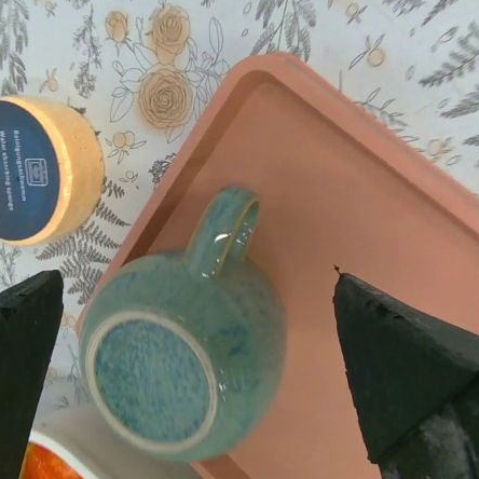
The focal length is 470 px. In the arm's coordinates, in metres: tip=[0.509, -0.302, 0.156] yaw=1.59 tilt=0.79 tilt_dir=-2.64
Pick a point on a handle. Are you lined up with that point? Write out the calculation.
Handle: at (223, 233)
Going straight down, the gripper lands at: (293, 220)
Gap right in the picture ≈ -0.017 m
Gap up in the picture ≈ 0.002 m
Picture right, in the arm's axes = (cos(yaw), sin(yaw)) = (cos(1.59), sin(1.59)) = (-0.019, 1.000)
Picture up, in the arm's axes = (-sin(yaw), cos(yaw)) = (-1.000, -0.019)
Move = gap right * picture right + gap up * picture up = -0.017 * (-0.019, 1.000) + 0.002 * (-1.000, -0.019) = (-0.002, -0.017) m
Goal = tip + move = (0.509, -0.302) + (-0.002, -0.017) = (0.507, -0.319) m
Length of the move = sqrt((-0.002)^2 + (-0.017)^2) = 0.017 m
Lined up (within 0.02 m)? 0.017 < 0.02, so yes
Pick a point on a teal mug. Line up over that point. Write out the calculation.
Teal mug: at (181, 336)
Going straight down, the gripper lands at: (293, 220)
Gap right in the picture ≈ -0.026 m
Gap up in the picture ≈ -0.040 m
Picture right, in the arm's axes = (cos(yaw), sin(yaw)) = (cos(1.59), sin(1.59)) = (-0.019, 1.000)
Picture up, in the arm's axes = (-sin(yaw), cos(yaw)) = (-1.000, -0.019)
Move = gap right * picture right + gap up * picture up = -0.026 * (-0.019, 1.000) + (-0.040) * (-1.000, -0.019) = (0.040, -0.025) m
Goal = tip + move = (0.509, -0.302) + (0.040, -0.025) = (0.549, -0.327) m
Length of the move = sqrt(0.040^2 + (-0.025)^2) = 0.047 m
Lined up before the move (within 0.02 m)? 0.047 >= 0.02, so no
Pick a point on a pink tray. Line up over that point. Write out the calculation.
Pink tray: at (366, 211)
Going straight down, the gripper lands at: (293, 220)
Gap right in the picture ≈ 0.039 m
Gap up in the picture ≈ 0.007 m
Picture right, in the arm's axes = (cos(yaw), sin(yaw)) = (cos(1.59), sin(1.59)) = (-0.019, 1.000)
Picture up, in the arm's axes = (-sin(yaw), cos(yaw)) = (-1.000, -0.019)
Move = gap right * picture right + gap up * picture up = 0.039 * (-0.019, 1.000) + 0.007 * (-1.000, -0.019) = (-0.008, 0.039) m
Goal = tip + move = (0.509, -0.302) + (-0.008, 0.039) = (0.501, -0.263) m
Length of the move = sqrt((-0.008)^2 + 0.039^2) = 0.040 m
Lined up before the move (within 0.02 m)? 0.040 >= 0.02, so no
